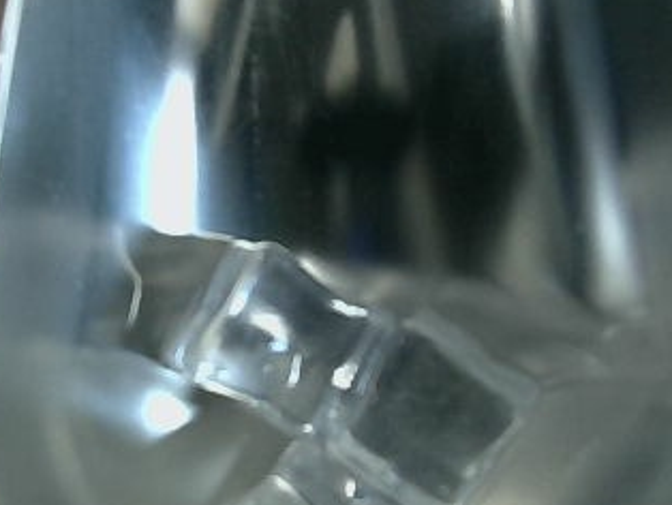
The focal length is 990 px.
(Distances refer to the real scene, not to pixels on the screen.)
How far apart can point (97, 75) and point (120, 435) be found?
73 millimetres

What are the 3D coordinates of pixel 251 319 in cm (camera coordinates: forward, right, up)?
(17.9, -1.5, -1.2)

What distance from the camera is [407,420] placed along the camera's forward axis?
0.171 m

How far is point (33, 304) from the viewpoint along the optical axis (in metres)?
0.166

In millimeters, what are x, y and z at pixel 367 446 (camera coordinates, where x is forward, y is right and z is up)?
(166, 5, -33)

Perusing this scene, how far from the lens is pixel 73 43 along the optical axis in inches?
7.40

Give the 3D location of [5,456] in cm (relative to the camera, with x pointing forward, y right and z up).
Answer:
(14.7, -5.1, -3.1)

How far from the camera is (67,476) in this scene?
0.153 m

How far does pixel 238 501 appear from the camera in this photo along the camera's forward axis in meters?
0.157

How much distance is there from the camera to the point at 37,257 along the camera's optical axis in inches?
6.70

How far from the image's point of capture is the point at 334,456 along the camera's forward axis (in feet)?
0.539

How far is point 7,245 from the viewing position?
163 millimetres

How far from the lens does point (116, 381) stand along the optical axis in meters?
0.171
